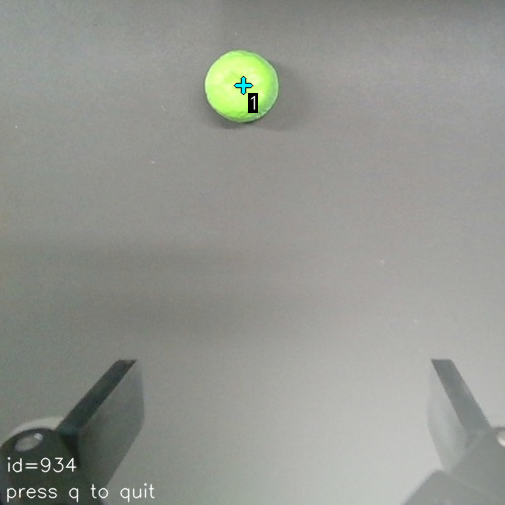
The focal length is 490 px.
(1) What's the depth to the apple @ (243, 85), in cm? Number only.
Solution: 47.6
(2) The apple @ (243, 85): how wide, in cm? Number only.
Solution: 7.3
